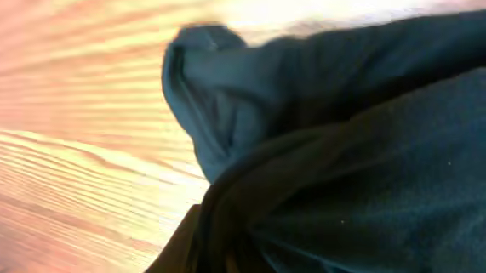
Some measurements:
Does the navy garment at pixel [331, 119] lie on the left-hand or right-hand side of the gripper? right
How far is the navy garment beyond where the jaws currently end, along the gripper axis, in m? 0.063
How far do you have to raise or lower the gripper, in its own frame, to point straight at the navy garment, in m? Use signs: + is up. 0.009
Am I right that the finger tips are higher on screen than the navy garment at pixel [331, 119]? no
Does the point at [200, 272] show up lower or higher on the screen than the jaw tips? lower
